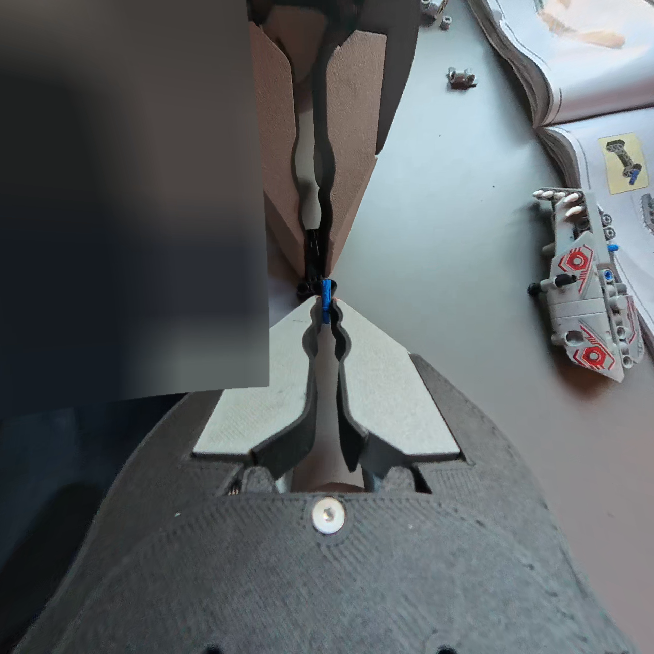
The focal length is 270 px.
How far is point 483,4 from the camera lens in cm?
21.6

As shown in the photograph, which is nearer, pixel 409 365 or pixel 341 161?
pixel 409 365

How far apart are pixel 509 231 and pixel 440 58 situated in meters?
0.150

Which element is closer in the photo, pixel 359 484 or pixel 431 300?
pixel 359 484

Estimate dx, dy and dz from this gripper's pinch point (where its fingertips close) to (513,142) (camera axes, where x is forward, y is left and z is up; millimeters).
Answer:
(44, -134, 118)

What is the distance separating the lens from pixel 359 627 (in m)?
0.038

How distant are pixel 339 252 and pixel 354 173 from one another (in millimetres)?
39

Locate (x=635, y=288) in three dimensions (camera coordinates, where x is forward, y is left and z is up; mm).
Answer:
(175, -196, 25)

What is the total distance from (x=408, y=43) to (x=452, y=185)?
0.302ft

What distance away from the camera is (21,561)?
147 mm

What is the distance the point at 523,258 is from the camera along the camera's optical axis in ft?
0.578

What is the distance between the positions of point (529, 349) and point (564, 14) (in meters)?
0.277

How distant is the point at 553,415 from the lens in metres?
0.155

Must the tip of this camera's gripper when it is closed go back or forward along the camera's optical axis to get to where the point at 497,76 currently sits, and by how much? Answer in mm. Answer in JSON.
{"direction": "forward", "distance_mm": 57}

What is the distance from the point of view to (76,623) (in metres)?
0.038

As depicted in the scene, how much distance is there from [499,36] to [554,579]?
32.5cm

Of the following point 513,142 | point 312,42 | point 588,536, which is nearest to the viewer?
point 312,42

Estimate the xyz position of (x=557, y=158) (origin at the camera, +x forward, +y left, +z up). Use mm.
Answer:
(191, -161, 117)

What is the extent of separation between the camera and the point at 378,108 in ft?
0.390

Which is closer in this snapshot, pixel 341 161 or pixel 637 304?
pixel 341 161

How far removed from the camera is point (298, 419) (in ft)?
0.234

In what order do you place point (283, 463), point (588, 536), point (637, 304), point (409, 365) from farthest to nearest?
1. point (637, 304)
2. point (588, 536)
3. point (409, 365)
4. point (283, 463)

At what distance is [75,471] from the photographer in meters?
0.159

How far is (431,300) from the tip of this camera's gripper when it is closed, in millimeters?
64

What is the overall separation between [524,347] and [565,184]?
0.127 m

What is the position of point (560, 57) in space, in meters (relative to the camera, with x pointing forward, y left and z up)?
(0.193, -0.164, 0.190)

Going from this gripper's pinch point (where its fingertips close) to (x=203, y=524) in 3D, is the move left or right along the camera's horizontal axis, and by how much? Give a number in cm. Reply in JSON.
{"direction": "left", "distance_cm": 2.1}
